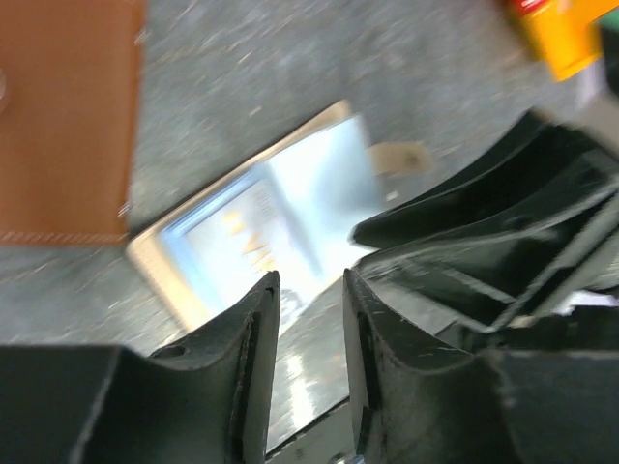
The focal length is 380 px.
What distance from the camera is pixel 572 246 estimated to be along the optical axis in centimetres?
16.9

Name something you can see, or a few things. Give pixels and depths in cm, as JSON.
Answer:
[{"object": "blurred holder", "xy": [261, 217], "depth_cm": 21.1}]

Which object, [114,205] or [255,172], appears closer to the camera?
[114,205]

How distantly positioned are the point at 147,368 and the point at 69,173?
0.139m

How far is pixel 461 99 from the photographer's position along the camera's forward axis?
35.2 cm

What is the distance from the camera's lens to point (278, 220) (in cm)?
21.9

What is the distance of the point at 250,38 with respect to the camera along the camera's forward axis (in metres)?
0.204

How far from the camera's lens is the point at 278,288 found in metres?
0.129

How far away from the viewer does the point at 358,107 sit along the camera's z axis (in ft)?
0.867

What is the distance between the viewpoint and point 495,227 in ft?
0.575

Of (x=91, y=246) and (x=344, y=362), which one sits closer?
(x=91, y=246)

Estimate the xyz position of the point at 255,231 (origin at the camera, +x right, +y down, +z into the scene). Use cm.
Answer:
(-3.3, -0.1, 21.0)

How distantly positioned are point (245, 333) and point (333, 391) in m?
0.225

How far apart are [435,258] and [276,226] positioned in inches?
3.51

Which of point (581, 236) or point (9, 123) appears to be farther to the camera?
point (581, 236)

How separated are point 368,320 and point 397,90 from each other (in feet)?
0.789

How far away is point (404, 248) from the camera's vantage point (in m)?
0.192

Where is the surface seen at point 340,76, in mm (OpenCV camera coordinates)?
(17, -104, 250)
